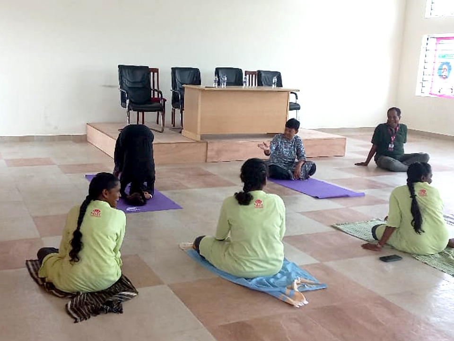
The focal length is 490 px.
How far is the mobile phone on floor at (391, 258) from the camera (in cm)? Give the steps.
Opposite edges: (379, 260), (401, 256)
Real size ≈ 16.4 cm
Size in the image = √((401 − 379)² + (260 − 256)²) = 22 px
Depth = focal length × real size / size in the image = 490 × 16.4 / 22 = 365.3 cm
